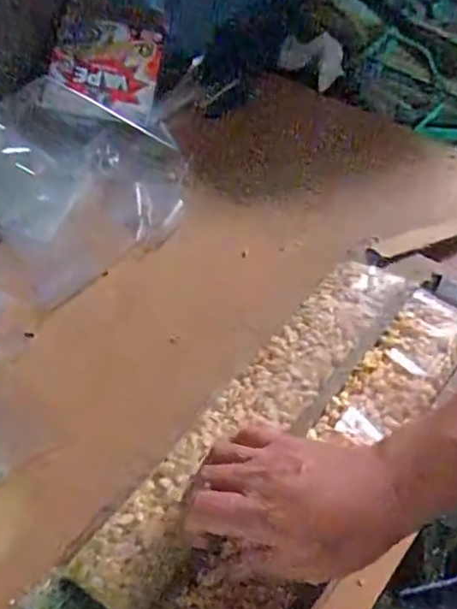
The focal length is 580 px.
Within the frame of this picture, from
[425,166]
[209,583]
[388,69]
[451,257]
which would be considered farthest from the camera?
[388,69]

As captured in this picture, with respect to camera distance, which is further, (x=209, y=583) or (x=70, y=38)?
(x=70, y=38)

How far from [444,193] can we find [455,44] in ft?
0.743

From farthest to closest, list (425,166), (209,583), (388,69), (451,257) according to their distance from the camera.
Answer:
(388,69) > (425,166) > (451,257) > (209,583)

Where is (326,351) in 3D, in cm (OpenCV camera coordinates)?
(8.4, 4.1, 50.2)

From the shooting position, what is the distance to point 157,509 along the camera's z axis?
42.1 centimetres

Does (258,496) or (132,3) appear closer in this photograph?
(258,496)

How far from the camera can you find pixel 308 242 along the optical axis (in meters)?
0.663

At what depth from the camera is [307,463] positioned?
366 millimetres

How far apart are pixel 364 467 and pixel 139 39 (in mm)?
621

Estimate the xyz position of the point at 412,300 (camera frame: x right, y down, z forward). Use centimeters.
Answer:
(16.5, -0.3, 53.1)

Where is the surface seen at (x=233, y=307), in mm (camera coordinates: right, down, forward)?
(5, 4, 628)

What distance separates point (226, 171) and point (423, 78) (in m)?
0.297

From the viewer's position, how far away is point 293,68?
85.4 cm

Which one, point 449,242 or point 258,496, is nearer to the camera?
point 258,496

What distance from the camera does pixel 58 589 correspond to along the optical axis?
16.48 inches

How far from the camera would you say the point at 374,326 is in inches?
20.21

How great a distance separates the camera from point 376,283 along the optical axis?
54.4 cm

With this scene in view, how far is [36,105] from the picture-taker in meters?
0.706

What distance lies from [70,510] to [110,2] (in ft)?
2.004

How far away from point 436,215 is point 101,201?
15.21 inches

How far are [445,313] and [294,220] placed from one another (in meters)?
0.219

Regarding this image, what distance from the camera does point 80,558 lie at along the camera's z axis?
40.8 centimetres
